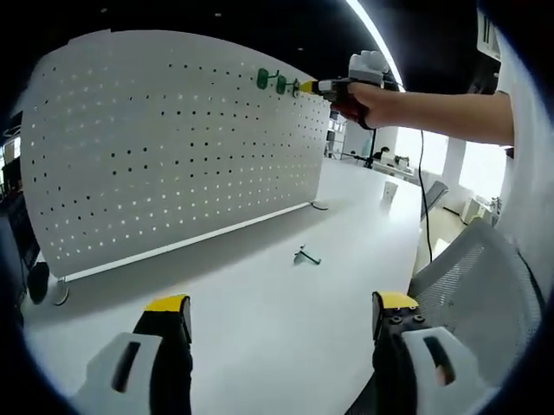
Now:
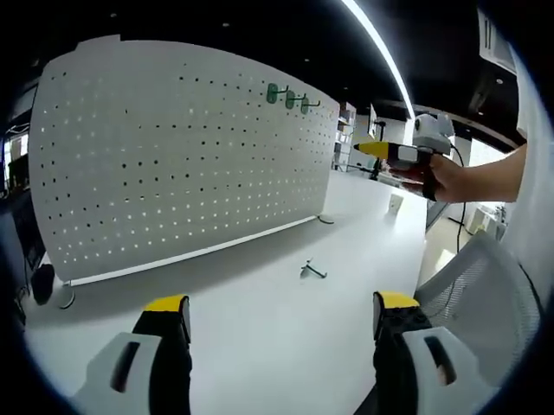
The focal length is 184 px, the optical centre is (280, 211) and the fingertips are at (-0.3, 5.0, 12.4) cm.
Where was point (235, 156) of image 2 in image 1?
[225, 141]
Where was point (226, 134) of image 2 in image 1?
[216, 119]
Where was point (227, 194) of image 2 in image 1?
[217, 181]
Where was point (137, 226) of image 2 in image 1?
[127, 215]
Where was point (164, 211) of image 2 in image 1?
[154, 199]
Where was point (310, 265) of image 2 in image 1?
[303, 251]
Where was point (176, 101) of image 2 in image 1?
[165, 88]
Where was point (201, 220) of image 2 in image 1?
[192, 208]
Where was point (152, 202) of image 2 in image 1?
[143, 191]
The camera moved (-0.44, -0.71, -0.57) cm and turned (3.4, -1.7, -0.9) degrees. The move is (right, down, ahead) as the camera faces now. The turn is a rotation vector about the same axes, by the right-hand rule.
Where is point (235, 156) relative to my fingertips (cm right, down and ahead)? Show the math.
Same point in image 1: (225, 141)
Lens distortion: small
With the camera's turn undone = (225, 141) rotated by (-3.4, 1.7, 0.9) degrees = (233, 153)
Parallax in y = 153 - 156 = -3 px, too small to triangulate
Estimated depth ≈ 31.0 cm
Right of the camera ≈ -8.0 cm
Down from the camera ≈ -9.8 cm
From the fingertips = (right, down, depth) - fingertips = (-8.0, -9.8, 31.0) - (-0.3, 5.0, 12.4) = (-7.7, -14.8, 18.6) cm
Would the fingertips close on that exact spot? no
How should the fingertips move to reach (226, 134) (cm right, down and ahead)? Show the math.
Same point in image 1: (216, 119)
Lens distortion: too large to triangulate
Estimated depth ≈ 28.2 cm
Right of the camera ≈ -9.1 cm
Down from the camera ≈ -13.0 cm
From the fingertips = (right, down, depth) - fingertips = (-9.1, -13.0, 28.2) - (-0.3, 5.0, 12.4) = (-8.8, -18.0, 15.8) cm
Would the fingertips close on that exact spot? no
